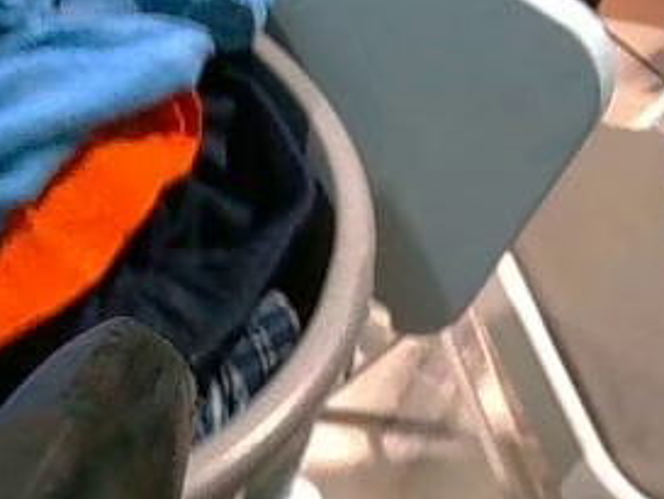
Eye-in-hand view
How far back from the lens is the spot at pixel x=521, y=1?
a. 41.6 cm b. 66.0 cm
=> a.
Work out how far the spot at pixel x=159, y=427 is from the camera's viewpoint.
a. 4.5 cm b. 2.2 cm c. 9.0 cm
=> c.
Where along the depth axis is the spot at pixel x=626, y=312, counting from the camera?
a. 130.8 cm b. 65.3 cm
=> b.
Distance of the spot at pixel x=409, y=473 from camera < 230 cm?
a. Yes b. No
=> a.
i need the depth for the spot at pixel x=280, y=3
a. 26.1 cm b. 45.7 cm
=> b.
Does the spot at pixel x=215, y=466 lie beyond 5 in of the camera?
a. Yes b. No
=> a.
